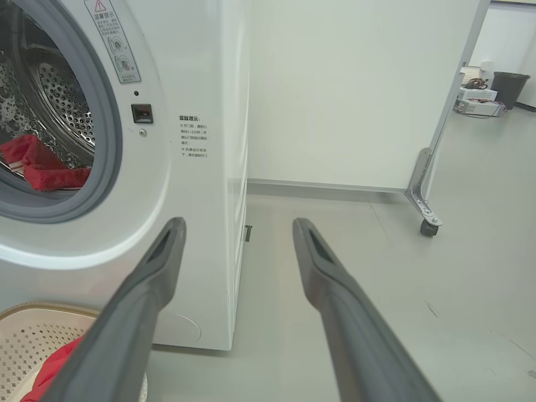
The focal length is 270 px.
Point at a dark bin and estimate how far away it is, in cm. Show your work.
Position in the image: (510, 89)
Opposite edges: (493, 79), (520, 94)
Size in pixels = √((520 - 493)² + (94 - 79)²) = 31 px
Physical size ≈ 28.0 cm
Depth = focal length × physical size / size in pixels = 270 × 28.0 / 31 = 243.9 cm
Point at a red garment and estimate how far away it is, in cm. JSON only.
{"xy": [39, 168], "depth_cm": 45.0}
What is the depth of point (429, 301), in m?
0.648
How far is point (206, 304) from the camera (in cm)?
44.8
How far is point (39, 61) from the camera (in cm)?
62.5
